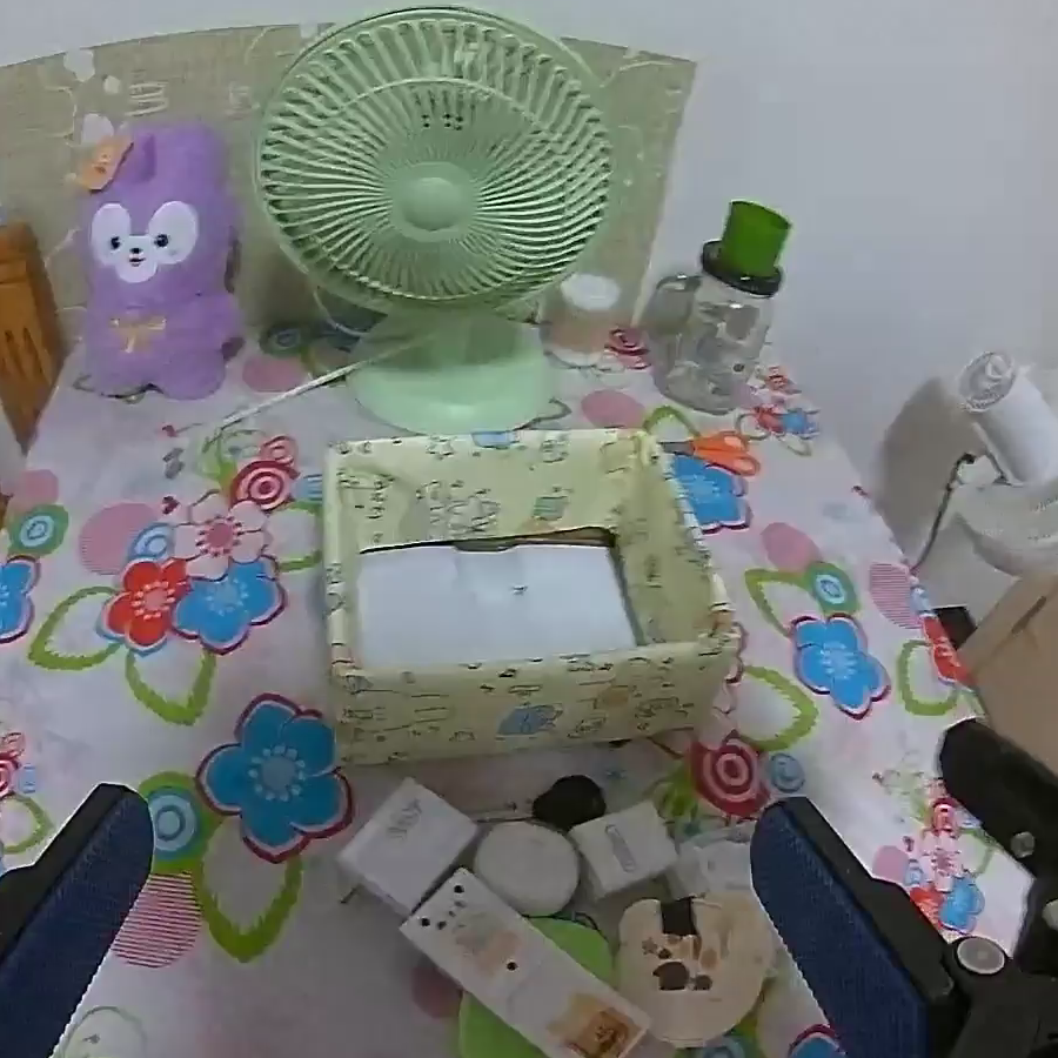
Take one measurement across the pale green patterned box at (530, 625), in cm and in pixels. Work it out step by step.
Actual size ~ 17.4 cm
Opposite edges: (521, 433), (536, 744)
Apparent size = sqrt((536 - 521)**2 + (744 - 433)**2) = 311 px
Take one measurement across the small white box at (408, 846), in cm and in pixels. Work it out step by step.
Actual size ~ 4.6 cm
Opposite edges: (372, 814), (442, 877)
Apparent size = sqrt((442 - 372)**2 + (877 - 814)**2) = 94 px
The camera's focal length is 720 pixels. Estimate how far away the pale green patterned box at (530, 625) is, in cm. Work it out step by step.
Depth = focal length * actual size / apparent size = 720 * 17.4 / 311 = 40.3 cm
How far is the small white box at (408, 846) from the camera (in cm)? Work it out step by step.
Depth = focal length * actual size / apparent size = 720 * 4.6 / 94 = 35.2 cm
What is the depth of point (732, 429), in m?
0.59
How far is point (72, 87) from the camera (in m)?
0.41
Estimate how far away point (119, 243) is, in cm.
46.6
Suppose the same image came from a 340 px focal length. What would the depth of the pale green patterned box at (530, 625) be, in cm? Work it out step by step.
Depth = focal length * actual size / apparent size = 340 * 17.4 / 311 = 19.0 cm
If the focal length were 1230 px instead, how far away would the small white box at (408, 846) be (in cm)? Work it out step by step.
Depth = focal length * actual size / apparent size = 1230 * 4.6 / 94 = 60.2 cm
